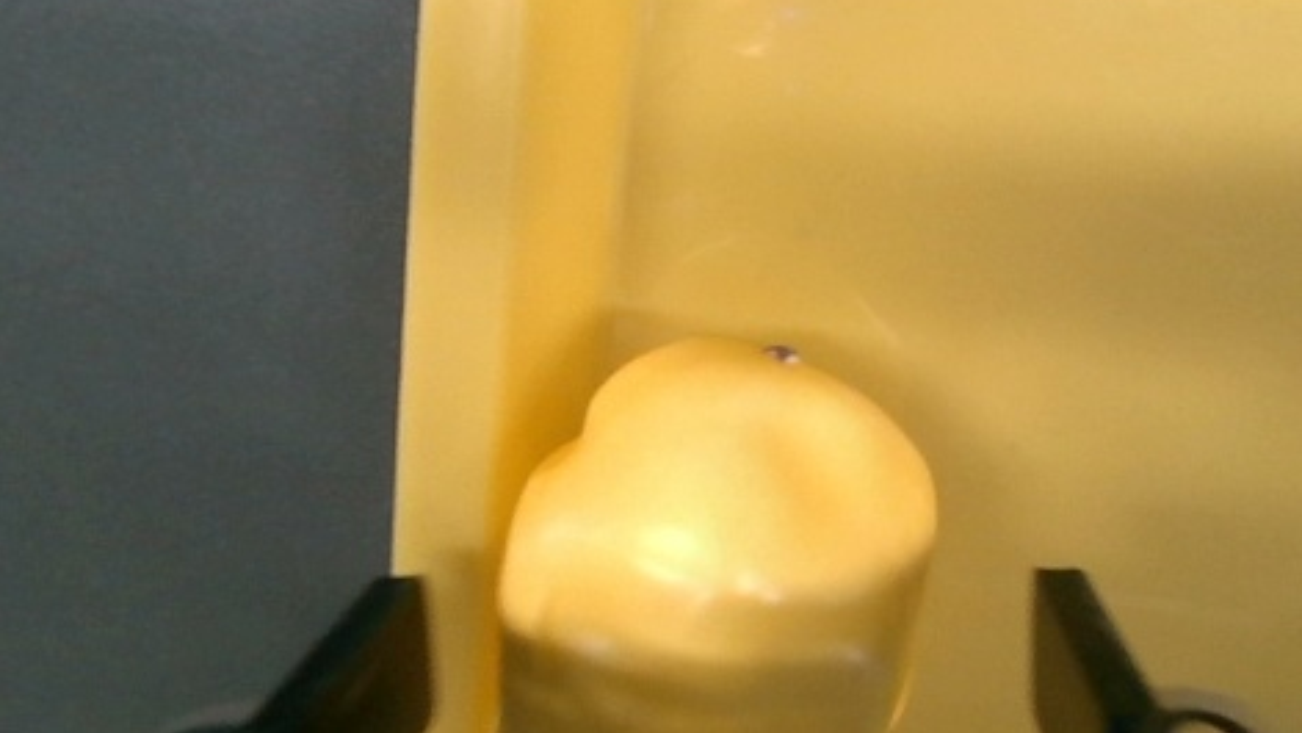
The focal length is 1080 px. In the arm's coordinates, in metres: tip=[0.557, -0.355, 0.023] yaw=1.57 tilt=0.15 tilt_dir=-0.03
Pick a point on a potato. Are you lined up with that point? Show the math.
Potato: pixel (711, 604)
Spot straight below the gripper: (734, 646)
Offset right in the image ≈ 0.000 m
Offset up in the image ≈ 0.022 m
Image right, in the arm's axes = (cos(yaw), sin(yaw)) = (cos(1.57), sin(1.57)) = (0.001, 1.000)
Image up, in the arm's axes = (-sin(yaw), cos(yaw)) = (-1.000, 0.001)
Move = offset right × image right + offset up × image up = 0.000 × (0.001, 1.000) + 0.022 × (-1.000, 0.001) = (-0.022, 0.000) m
New position = tip + move = (0.557, -0.355) + (-0.022, 0.000) = (0.535, -0.355) m
Length of the move = √((-0.022)² + 0.000²) = 0.022 m
Lined up (within 0.02 m)? 0.022 ≥ 0.02, so no
